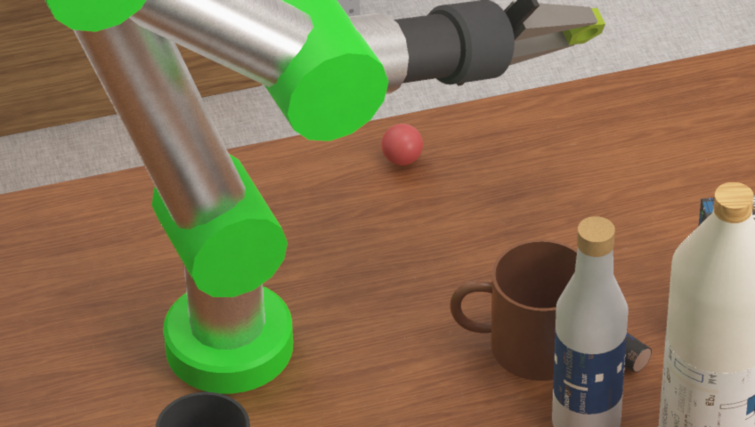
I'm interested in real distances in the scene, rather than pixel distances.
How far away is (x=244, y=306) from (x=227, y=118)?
1581mm

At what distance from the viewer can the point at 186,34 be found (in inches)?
80.54

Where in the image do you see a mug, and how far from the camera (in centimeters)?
[511, 299], 237.9 centimeters

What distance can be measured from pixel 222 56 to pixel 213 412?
31.9 centimetres

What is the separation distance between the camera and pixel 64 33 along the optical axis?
3.740 meters

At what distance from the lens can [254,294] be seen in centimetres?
230.1

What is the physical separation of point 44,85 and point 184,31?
178.2cm

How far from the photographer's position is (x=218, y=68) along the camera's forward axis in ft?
12.668

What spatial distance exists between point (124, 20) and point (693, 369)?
0.540 meters

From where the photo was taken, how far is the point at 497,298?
2306 mm

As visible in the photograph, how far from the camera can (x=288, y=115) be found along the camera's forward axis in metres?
2.086

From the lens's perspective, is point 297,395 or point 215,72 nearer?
point 297,395

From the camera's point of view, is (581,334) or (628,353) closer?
(581,334)

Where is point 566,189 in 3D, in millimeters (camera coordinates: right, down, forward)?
(180, -22, 2518)

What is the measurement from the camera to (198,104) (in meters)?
2.141

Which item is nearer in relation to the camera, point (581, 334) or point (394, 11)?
point (581, 334)

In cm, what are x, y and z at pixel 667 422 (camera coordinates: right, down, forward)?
(24.2, 17.4, 221.2)

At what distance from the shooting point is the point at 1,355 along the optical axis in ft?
7.796
